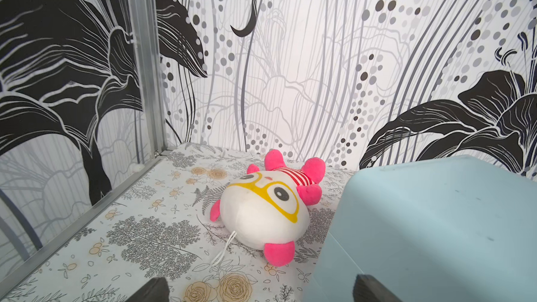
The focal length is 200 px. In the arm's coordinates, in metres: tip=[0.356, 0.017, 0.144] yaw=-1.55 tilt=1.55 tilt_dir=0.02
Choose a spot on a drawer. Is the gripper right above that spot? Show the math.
Drawer: at (434, 237)
Going straight down, the gripper lands: below the picture
Offset right in the picture ≈ 0.083 m
Offset up in the picture ≈ 0.012 m
Picture right, in the arm's axes = (cos(yaw), sin(yaw)) = (cos(-1.55), sin(-1.55)) = (0.021, -1.000)
Picture up, in the arm's axes = (-sin(yaw), cos(yaw)) = (1.000, 0.021)
Move = offset right · picture right + offset up · picture up = 0.083 · (0.021, -1.000) + 0.012 · (1.000, 0.021) = (0.014, -0.083) m
Target = tip + move = (0.356, 0.017) + (0.014, -0.083) = (0.370, -0.066) m
Length of the move = √(0.014² + (-0.083)²) = 0.084 m
Lined up (within 0.02 m)? 0.084 ≥ 0.02, so no
